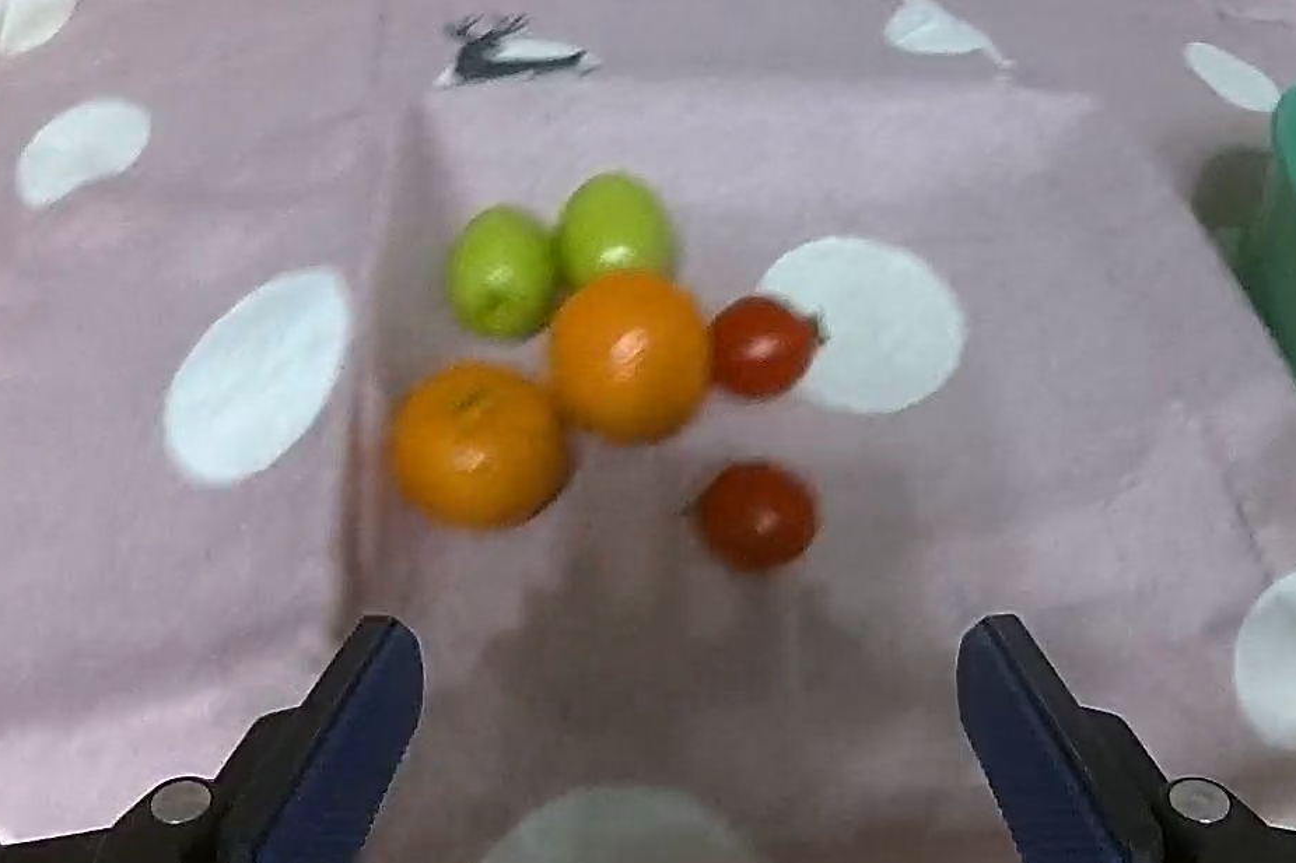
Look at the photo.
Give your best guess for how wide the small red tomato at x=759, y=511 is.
I'd say 2.9 cm.
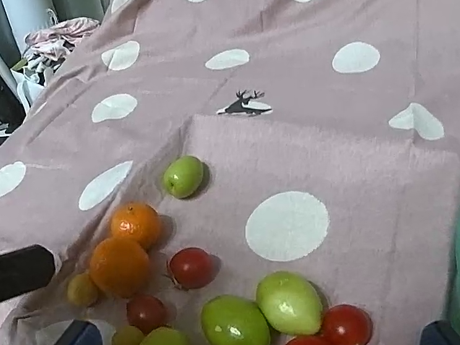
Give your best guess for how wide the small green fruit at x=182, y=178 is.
I'd say 4.2 cm.
